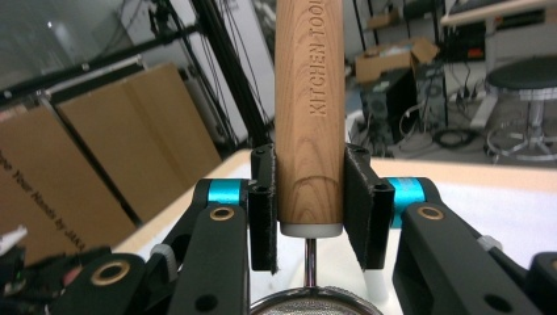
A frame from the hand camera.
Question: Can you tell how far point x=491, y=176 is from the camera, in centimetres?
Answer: Roughly 40.5 centimetres.

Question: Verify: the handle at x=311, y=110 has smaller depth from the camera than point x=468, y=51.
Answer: Yes.

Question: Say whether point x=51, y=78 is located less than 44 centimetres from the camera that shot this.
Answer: No.

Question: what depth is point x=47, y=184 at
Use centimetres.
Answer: Roughly 166.3 centimetres.

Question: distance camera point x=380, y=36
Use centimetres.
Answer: Roughly 310.0 centimetres.

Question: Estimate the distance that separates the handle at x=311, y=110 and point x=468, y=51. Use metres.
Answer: Roughly 2.994 metres.

